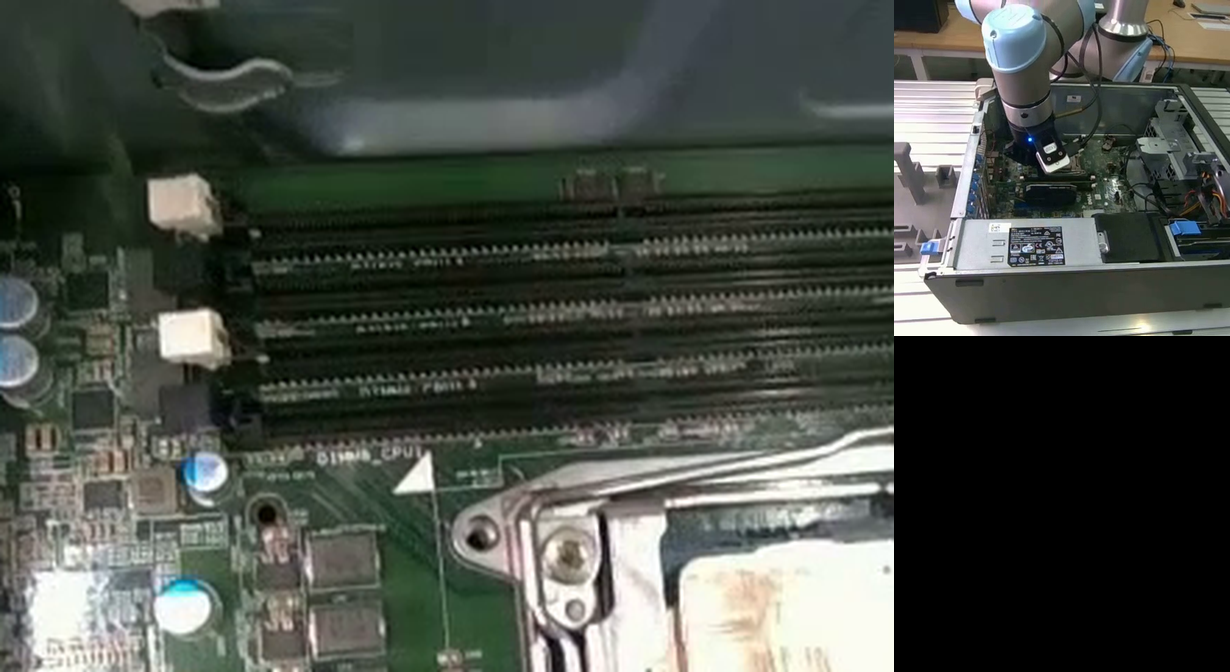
What's the z-distance of the surface at (717, 551) from the camera? [cm] Close to 16.7 centimetres.
How far does the motherboard at (17, 640) lie from the point of view of this shot? [cm] 15.9 centimetres, roughly.
Where along the depth axis is the surface at (162, 472), counting from the camera? [cm] 16.5 centimetres or so.
When you look at this photo, can you tell me which of the two, the surface at (731, 194) or the surface at (176, 343), is positioned farther away from the camera that took it? The surface at (731, 194) is farther.
how about the surface at (863, 449), is it farther than 40 centimetres from the camera No
Report the depth value at the surface at (296, 212). [cm] That's 17.9 centimetres.
